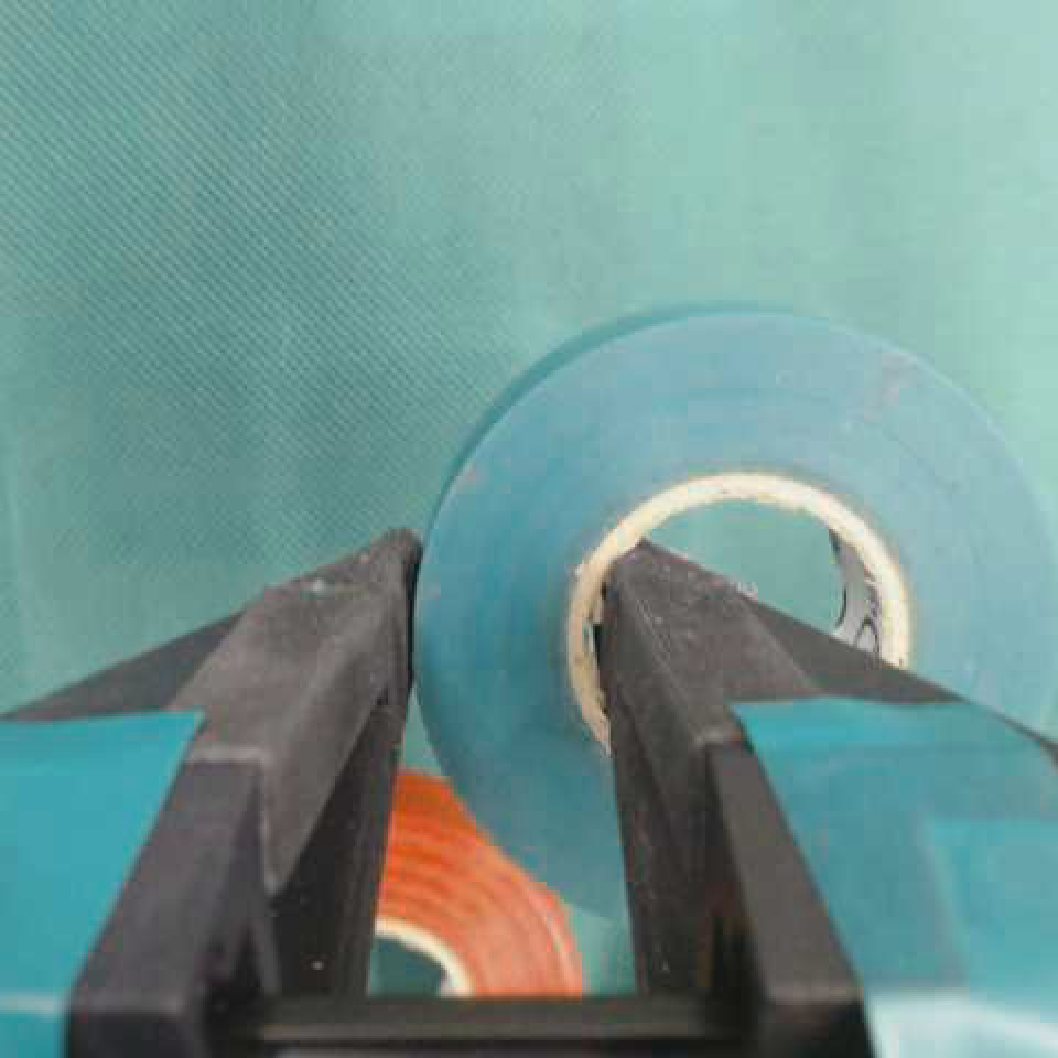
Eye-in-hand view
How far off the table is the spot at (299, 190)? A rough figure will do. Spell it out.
zero inches
